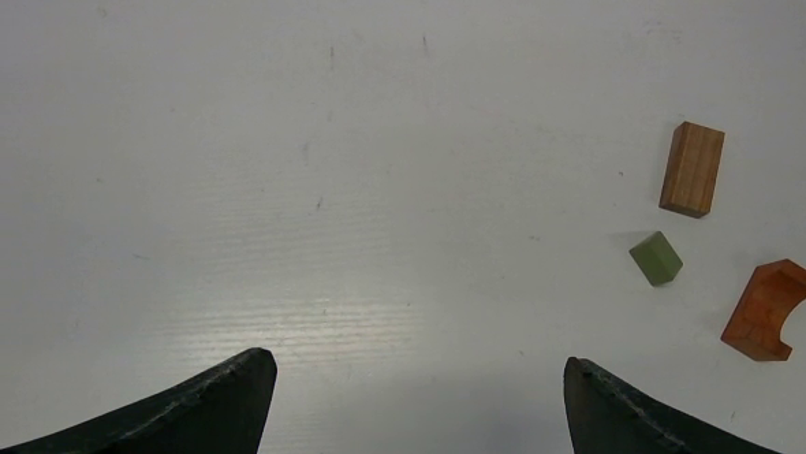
Question: To set a cup down right next to the brown block @ (697, 147), which side of the image should it go on, left or right?
Answer: Right.

Question: Cropping in from just one edge, from which edge, top or bottom, would the olive-green block @ (660, 263) survive longer than the brown block @ (697, 147)?
Answer: Top.

Question: Suppose a check flags an error unless the brown block @ (697, 147) sits right of the gripper from the camera's view. Would the check pass?
Answer: Yes.

Question: Which gripper side, right or left, should face the olive-green block @ (660, 263) for a sideways push, as the camera sees it?
Answer: Right.

